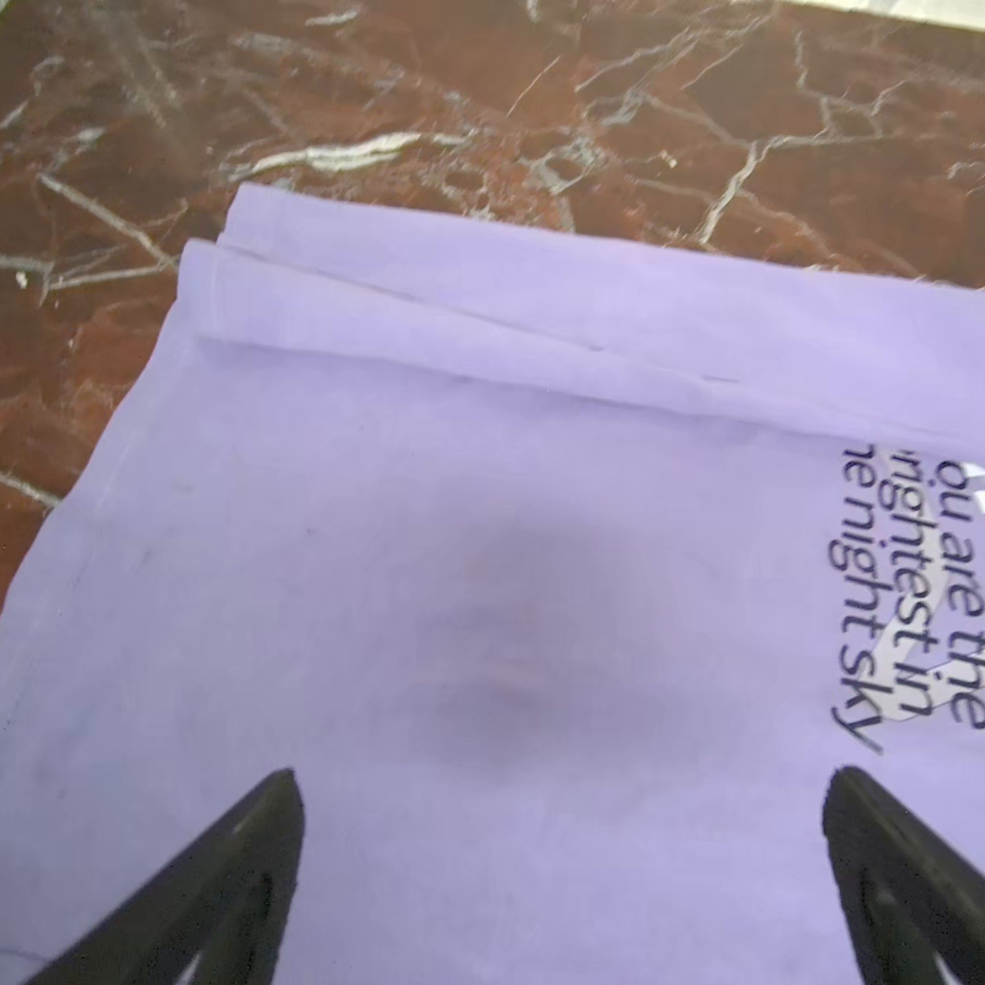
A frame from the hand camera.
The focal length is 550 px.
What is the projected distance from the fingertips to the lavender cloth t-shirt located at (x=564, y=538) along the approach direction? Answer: 0.130 metres.
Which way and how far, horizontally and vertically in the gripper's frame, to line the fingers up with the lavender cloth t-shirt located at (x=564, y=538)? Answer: Right by 0.002 metres, down by 0.029 metres.
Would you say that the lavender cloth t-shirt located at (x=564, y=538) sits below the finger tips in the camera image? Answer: No.
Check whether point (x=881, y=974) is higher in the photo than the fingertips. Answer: No.
